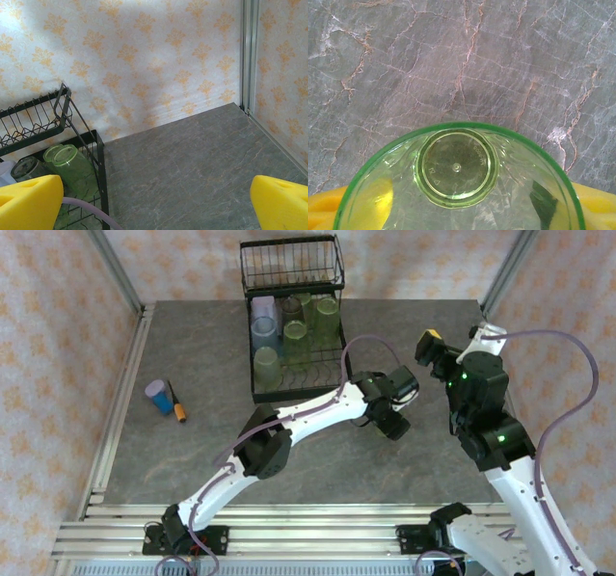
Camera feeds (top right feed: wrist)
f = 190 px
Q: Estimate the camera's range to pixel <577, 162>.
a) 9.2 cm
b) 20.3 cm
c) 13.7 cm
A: c
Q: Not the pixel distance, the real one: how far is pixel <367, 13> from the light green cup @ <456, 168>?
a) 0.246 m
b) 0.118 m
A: b
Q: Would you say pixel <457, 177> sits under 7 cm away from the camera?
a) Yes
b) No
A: b
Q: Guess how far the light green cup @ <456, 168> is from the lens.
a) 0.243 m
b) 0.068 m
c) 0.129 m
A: c
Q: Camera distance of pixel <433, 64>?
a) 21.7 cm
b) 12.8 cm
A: b
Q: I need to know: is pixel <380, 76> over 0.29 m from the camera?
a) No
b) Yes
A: a
